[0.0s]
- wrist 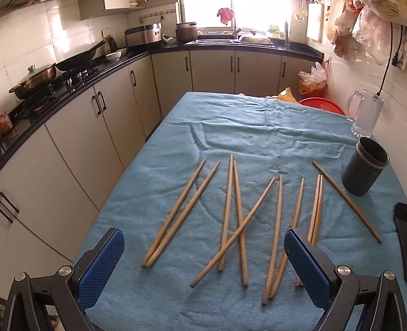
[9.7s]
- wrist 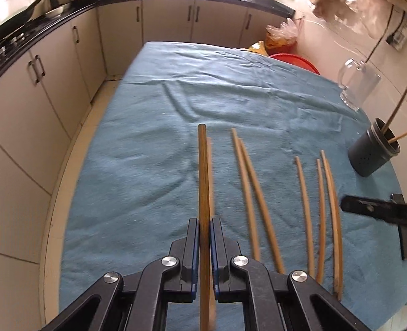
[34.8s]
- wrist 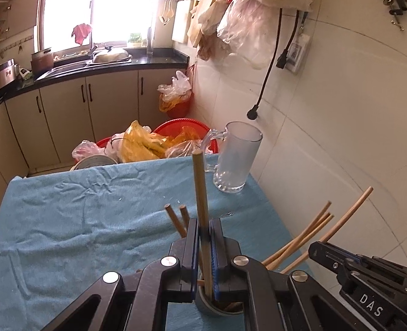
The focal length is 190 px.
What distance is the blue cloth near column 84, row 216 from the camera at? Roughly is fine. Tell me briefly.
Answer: Around 0.3 m.
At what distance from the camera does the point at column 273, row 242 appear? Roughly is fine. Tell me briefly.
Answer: I'd estimate 0.4 m.
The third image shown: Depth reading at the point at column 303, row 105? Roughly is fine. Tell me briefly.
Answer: Around 0.4 m.
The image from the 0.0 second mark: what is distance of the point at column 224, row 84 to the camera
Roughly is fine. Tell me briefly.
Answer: The depth is 1.5 m.
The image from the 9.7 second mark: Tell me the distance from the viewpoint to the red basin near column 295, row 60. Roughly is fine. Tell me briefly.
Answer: 0.8 m, roughly.
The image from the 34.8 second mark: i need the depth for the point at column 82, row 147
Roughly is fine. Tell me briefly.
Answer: Looks like 0.7 m.
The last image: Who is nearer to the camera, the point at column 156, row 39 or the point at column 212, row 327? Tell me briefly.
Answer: It looks like the point at column 212, row 327 is nearer.
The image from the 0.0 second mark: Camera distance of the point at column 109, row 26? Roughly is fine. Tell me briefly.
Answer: 1.4 m or so.
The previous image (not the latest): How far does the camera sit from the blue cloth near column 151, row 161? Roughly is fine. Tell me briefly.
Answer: Somewhere near 0.2 m.
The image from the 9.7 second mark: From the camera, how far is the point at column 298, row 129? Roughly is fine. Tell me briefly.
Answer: 0.3 m, roughly.
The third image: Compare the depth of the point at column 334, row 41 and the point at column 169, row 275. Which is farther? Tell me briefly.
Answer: The point at column 334, row 41, I'd say.
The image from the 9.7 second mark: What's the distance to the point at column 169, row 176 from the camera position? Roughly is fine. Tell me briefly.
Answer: 0.2 m from the camera.
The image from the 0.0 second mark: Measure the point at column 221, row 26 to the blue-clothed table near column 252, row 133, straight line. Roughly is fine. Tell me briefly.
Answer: approx 1.8 m
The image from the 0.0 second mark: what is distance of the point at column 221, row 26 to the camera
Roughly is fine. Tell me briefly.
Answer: Looks like 1.6 m.
